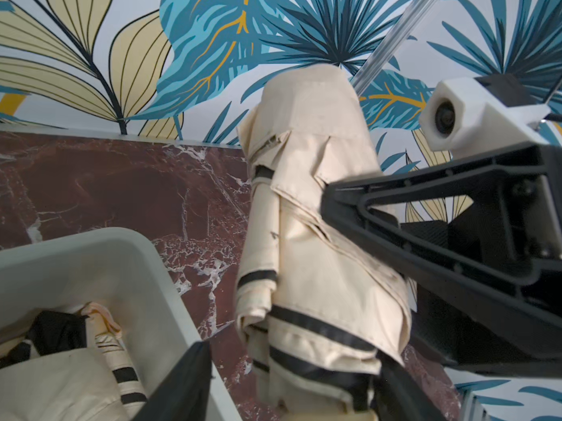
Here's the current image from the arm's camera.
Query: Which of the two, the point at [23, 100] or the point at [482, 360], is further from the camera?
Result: point at [23, 100]
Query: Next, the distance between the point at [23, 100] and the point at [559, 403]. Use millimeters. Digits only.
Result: 1060
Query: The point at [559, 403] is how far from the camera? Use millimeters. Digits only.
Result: 540
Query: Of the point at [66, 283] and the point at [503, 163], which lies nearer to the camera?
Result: point at [503, 163]
